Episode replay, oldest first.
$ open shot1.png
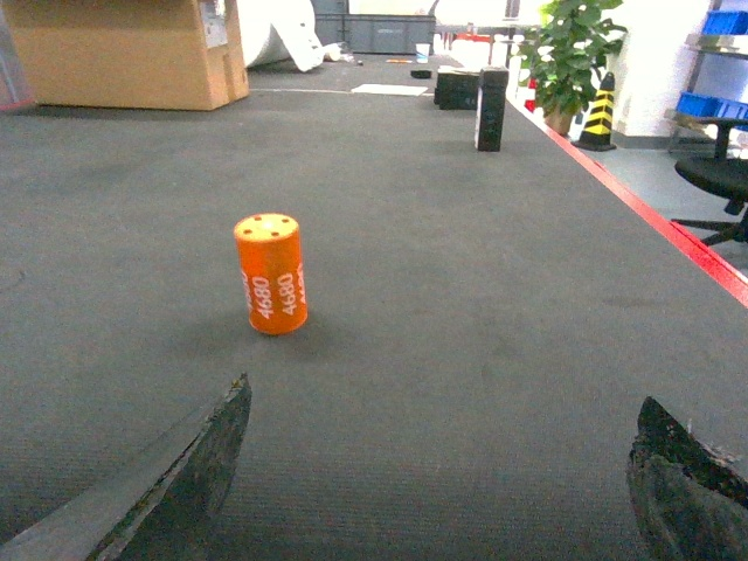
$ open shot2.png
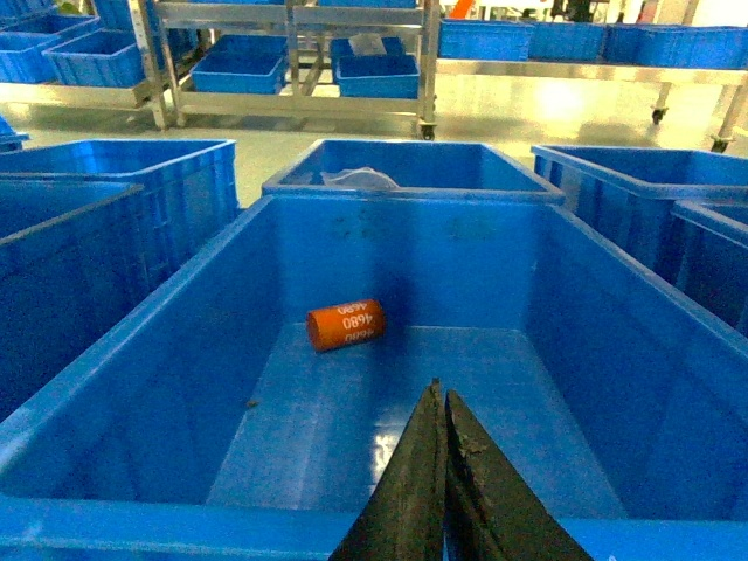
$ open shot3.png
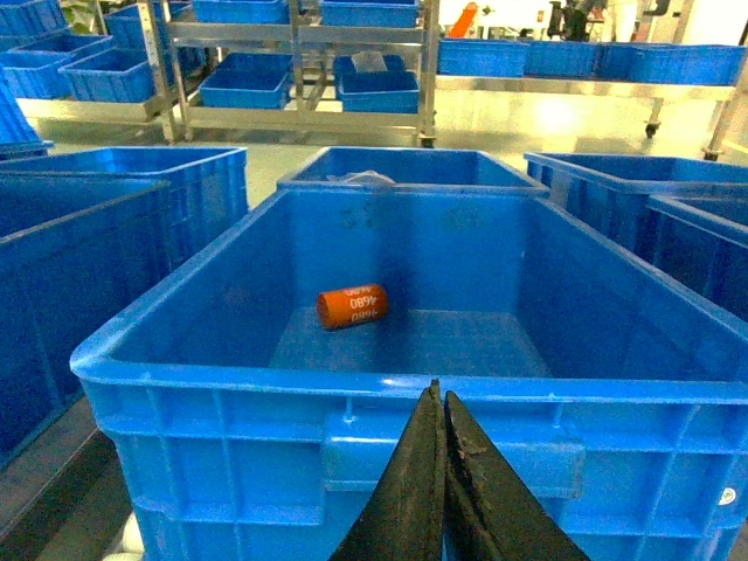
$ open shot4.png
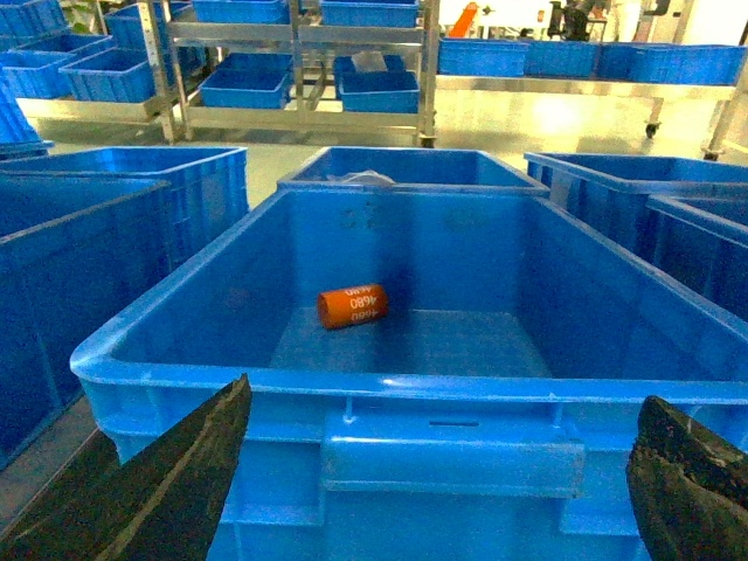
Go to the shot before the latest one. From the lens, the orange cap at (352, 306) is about 57 centimeters away.
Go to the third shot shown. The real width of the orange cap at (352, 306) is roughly 5 centimeters.
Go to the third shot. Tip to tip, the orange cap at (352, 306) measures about 9 centimeters.
